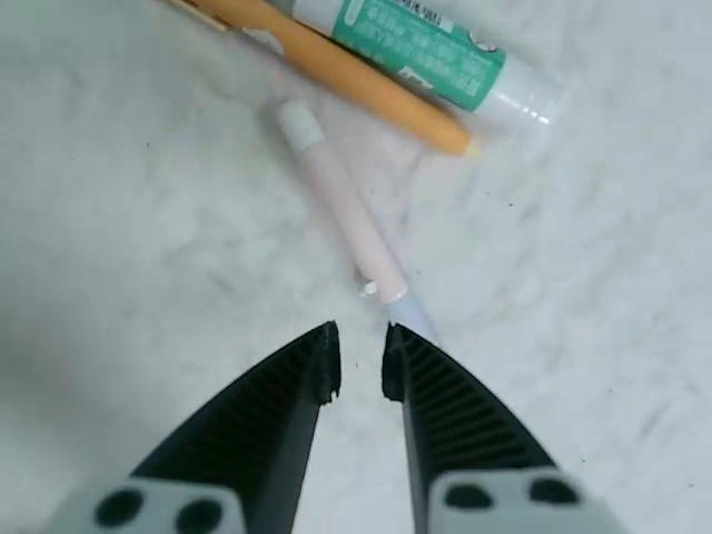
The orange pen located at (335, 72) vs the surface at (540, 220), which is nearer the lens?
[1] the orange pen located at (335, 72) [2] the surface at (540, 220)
[1]
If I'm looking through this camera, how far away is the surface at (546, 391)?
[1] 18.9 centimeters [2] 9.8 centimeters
[1]
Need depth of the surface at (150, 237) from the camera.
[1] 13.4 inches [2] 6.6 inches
[2]
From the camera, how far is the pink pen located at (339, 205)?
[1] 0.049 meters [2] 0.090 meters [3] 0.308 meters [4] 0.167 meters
[4]
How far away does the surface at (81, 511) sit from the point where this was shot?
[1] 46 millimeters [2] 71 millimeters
[2]
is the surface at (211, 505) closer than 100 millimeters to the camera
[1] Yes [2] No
[1]
